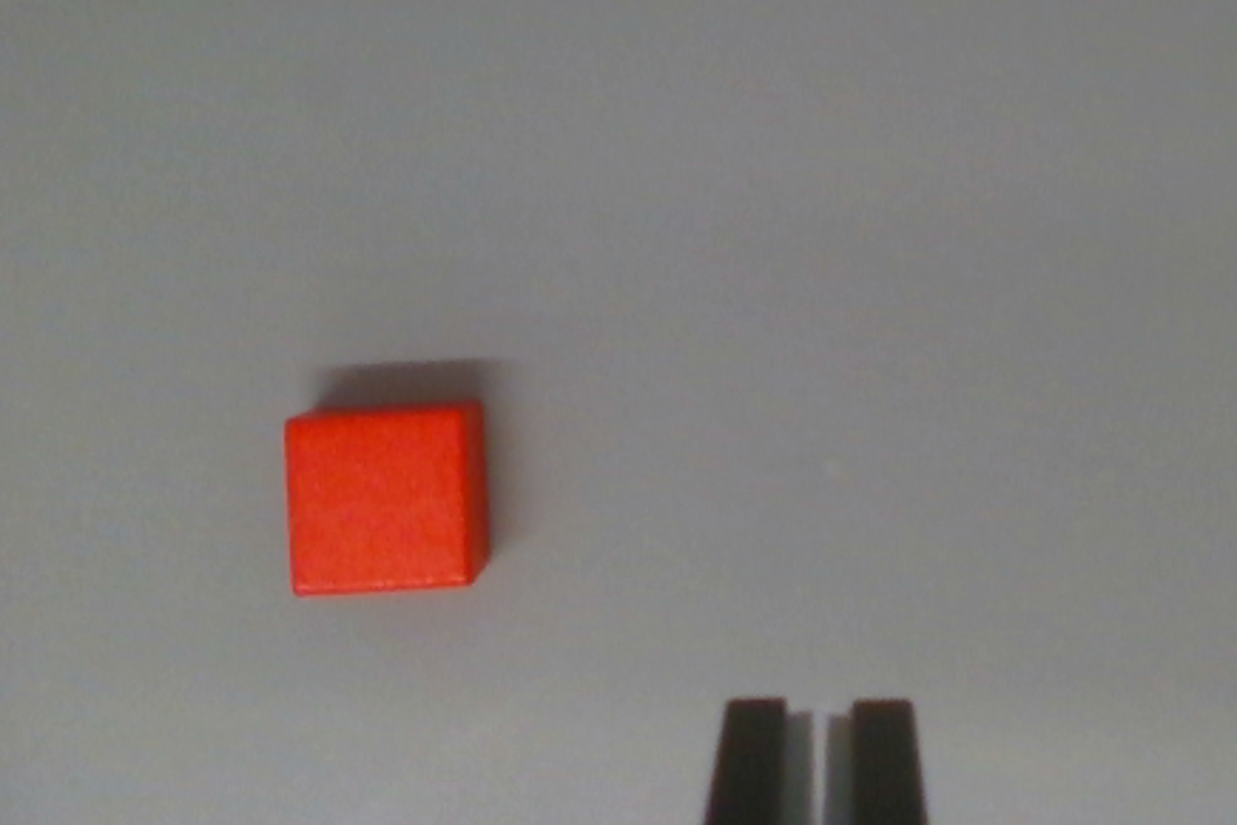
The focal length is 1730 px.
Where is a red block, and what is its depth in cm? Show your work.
Position in the image: (388, 485)
Opposite edges: (288, 504), (483, 493)
Span in the image = √((483 − 288)² + (504 − 493)²) = 195 px
Physical span ≈ 4.7 cm
Depth = focal length × physical span ÷ span in the image = 1730 × 4.7 ÷ 195 = 41.7 cm
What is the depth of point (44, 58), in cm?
45.5
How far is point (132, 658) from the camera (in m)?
0.45
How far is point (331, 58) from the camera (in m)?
0.45
